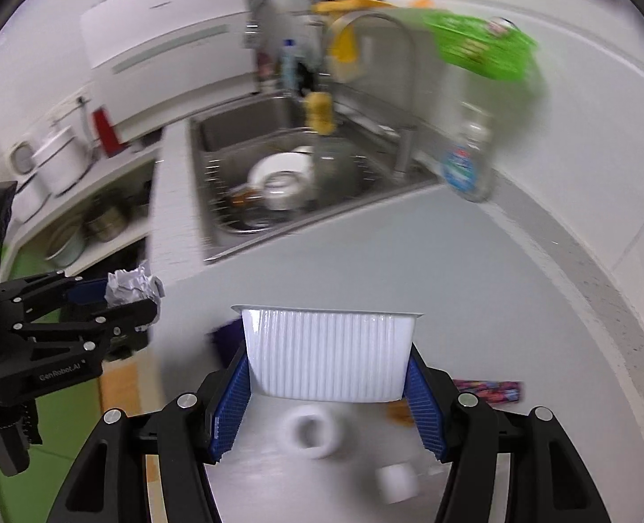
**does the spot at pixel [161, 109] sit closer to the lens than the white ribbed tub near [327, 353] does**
No

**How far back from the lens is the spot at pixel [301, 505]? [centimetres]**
16.0 centimetres

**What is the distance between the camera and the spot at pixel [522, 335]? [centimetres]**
24.3 centimetres

